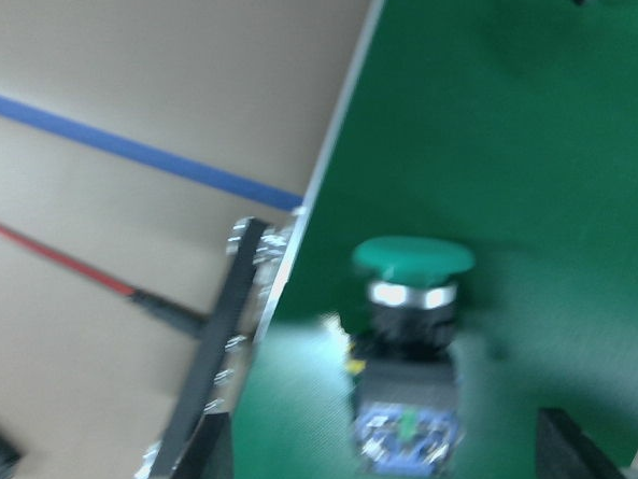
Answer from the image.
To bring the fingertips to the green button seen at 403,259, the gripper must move 9 mm to the right, 50 mm up and 19 mm forward.
